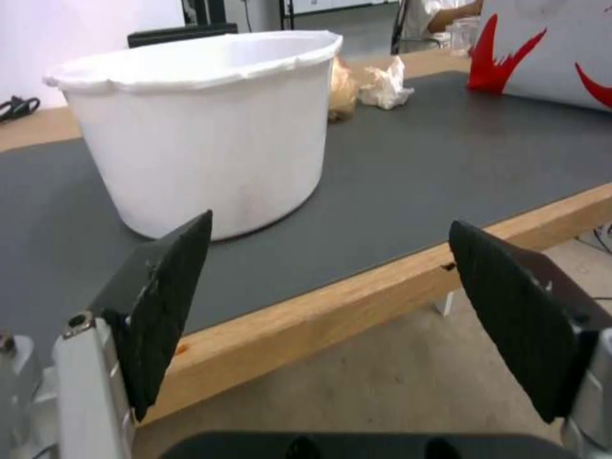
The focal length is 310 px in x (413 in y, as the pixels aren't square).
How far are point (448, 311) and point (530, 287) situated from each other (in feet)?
4.161

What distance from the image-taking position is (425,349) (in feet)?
3.633

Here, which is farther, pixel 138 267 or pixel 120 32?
pixel 120 32

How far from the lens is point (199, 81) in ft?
0.548

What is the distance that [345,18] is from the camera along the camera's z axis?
3.005m

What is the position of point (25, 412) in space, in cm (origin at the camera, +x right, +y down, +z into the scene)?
(-6.5, 3.2, 7.1)

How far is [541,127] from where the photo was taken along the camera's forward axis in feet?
1.197

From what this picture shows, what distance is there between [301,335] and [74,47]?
2.396ft

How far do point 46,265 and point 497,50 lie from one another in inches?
22.74

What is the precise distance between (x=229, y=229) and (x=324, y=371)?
0.938m

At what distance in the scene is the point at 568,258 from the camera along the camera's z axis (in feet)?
4.521

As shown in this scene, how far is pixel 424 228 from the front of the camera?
0.229 metres

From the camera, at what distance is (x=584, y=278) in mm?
1268

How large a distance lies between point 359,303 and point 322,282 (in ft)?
0.081

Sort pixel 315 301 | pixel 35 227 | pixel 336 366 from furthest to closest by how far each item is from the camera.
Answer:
1. pixel 336 366
2. pixel 35 227
3. pixel 315 301

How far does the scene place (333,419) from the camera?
3.128 feet

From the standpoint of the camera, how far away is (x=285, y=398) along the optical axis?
3.347ft

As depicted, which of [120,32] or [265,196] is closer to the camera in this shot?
[265,196]

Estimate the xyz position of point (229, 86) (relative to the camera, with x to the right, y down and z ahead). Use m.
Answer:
(-0.044, -0.062, 0.177)

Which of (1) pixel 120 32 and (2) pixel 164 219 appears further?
(1) pixel 120 32

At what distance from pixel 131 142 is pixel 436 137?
0.315 m

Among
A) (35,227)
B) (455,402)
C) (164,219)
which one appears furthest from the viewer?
(455,402)

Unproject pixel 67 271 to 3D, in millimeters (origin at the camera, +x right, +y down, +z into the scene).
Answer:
(-166, 21, 213)
